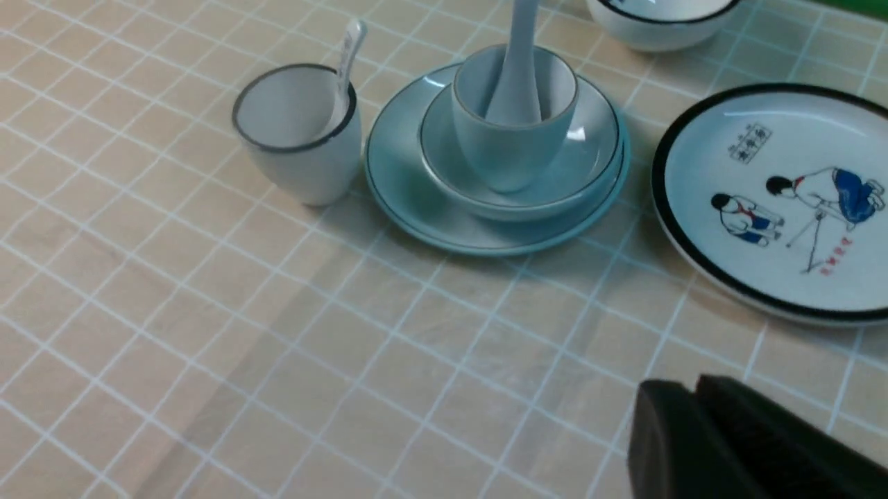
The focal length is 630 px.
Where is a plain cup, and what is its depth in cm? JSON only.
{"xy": [306, 158], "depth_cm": 37.7}
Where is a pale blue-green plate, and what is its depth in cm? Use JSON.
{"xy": [430, 217], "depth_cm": 42.2}
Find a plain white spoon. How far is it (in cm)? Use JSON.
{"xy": [513, 109], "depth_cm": 39.2}
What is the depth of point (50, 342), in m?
0.40
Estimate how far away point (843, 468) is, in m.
0.08
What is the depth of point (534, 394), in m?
0.36
